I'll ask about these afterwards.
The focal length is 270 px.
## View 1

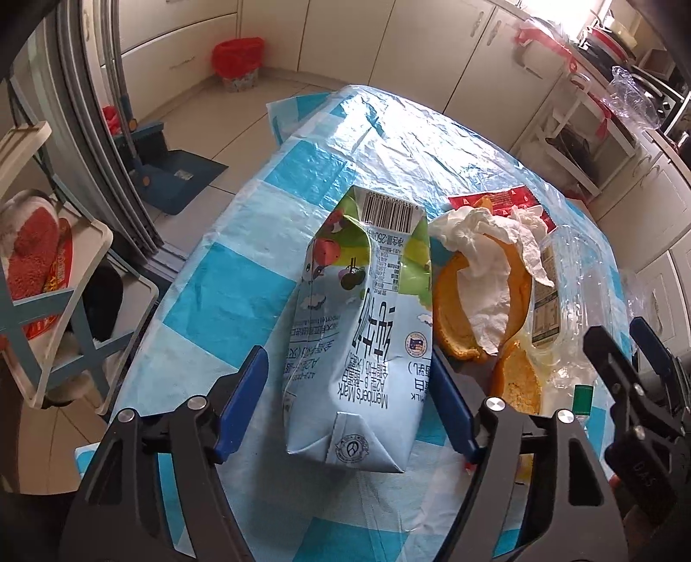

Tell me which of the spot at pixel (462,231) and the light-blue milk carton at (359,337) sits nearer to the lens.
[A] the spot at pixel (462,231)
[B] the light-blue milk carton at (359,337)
B
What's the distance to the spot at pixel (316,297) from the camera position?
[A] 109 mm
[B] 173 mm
A
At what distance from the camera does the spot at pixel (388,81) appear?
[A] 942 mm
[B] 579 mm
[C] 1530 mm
A
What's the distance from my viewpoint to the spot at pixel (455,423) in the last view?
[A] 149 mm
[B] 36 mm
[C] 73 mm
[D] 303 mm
C
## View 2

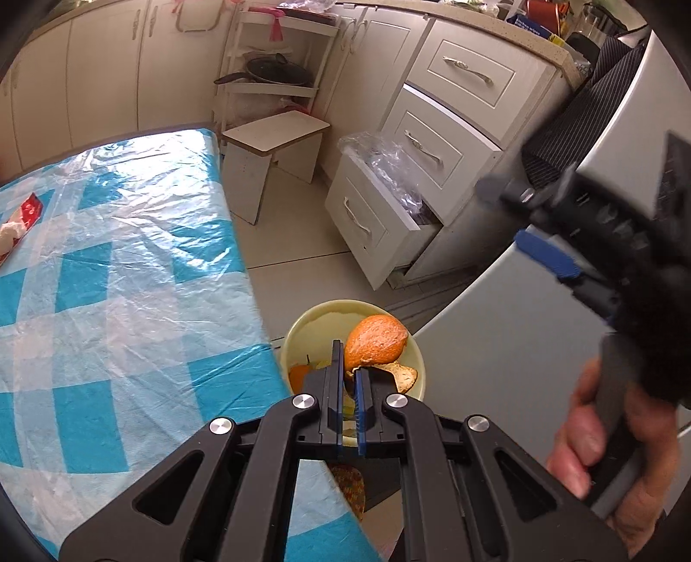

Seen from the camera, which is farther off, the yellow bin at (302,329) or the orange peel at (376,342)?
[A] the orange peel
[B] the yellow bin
B
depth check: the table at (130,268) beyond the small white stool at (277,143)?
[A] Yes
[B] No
B
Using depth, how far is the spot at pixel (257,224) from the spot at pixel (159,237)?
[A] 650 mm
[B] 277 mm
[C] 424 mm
A
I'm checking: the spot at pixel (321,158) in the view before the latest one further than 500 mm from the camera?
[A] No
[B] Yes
A
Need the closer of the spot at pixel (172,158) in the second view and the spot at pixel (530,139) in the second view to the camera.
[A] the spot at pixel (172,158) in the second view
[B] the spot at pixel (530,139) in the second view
A
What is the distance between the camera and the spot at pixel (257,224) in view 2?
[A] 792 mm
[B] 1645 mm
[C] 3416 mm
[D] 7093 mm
A
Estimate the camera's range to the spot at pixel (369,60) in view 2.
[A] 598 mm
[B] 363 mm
A
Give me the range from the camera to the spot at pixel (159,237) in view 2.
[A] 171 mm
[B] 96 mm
A
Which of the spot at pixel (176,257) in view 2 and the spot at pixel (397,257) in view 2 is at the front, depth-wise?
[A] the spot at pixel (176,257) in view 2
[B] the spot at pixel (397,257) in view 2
A
